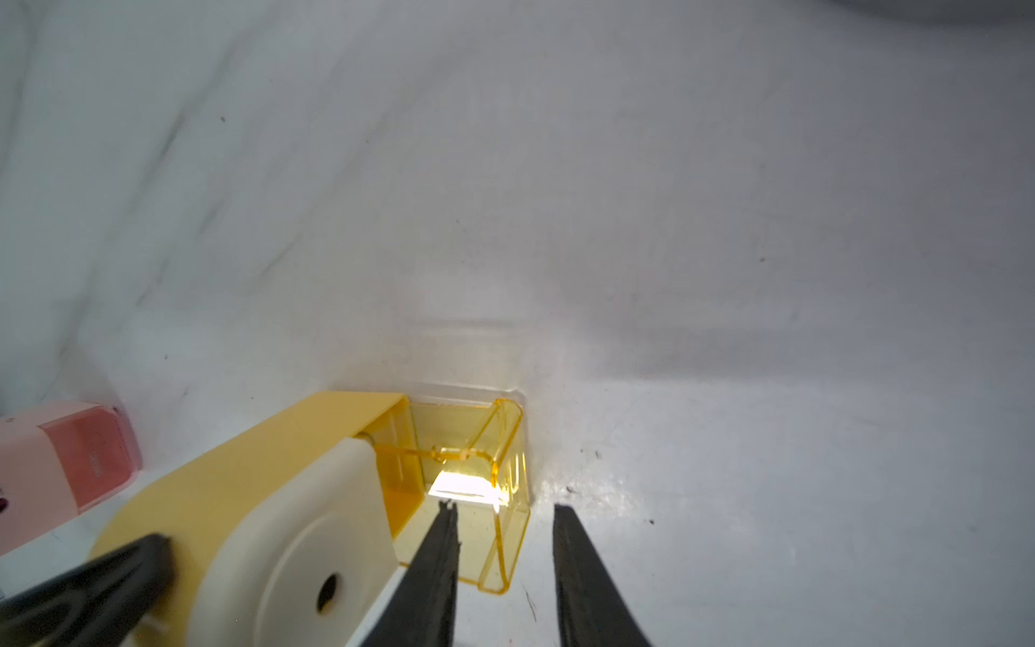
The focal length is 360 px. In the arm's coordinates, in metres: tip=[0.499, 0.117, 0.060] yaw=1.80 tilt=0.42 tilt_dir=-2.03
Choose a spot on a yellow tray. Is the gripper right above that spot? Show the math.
Yellow tray: pixel (503, 431)
Where the gripper would land: (543, 450)
Offset right in the picture ~ -0.015 m
Offset up in the picture ~ 0.005 m
Picture right, in the arm's axes = (cos(yaw), sin(yaw)) = (cos(1.80), sin(1.80)) = (-0.227, 0.974)
Picture up, in the arm's axes = (-sin(yaw), cos(yaw)) = (-0.974, -0.227)
Move = offset right * picture right + offset up * picture up = -0.015 * (-0.227, 0.974) + 0.005 * (-0.974, -0.227) = (-0.001, -0.016) m
Target = tip + move = (0.499, 0.117) + (-0.001, -0.016) = (0.498, 0.101) m
Length of the move = sqrt((-0.001)**2 + (-0.016)**2) = 0.016 m
Lined up (within 0.02 m)? 0.016 < 0.02, so yes
